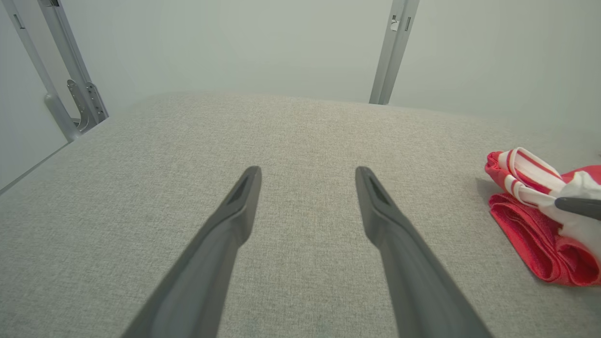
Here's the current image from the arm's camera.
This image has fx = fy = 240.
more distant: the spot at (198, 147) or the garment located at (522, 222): The spot at (198, 147)
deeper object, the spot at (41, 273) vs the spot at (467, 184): The spot at (467, 184)
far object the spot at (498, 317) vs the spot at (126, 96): The spot at (126, 96)
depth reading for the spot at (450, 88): 27.8 in
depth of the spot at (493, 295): 7.2 in
